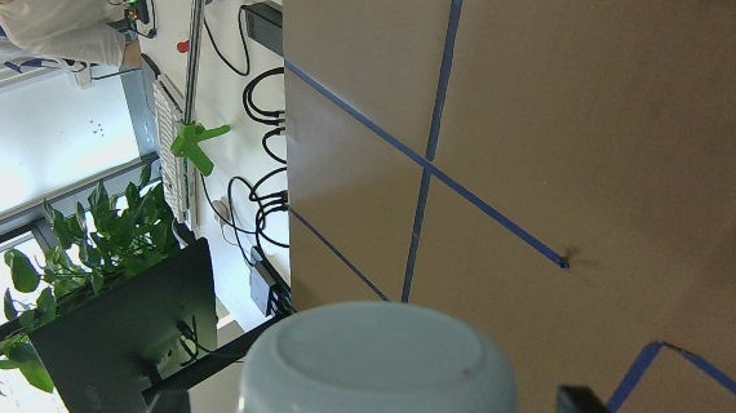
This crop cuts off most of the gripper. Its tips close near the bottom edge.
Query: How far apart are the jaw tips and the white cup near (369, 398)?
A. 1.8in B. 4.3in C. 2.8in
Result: A
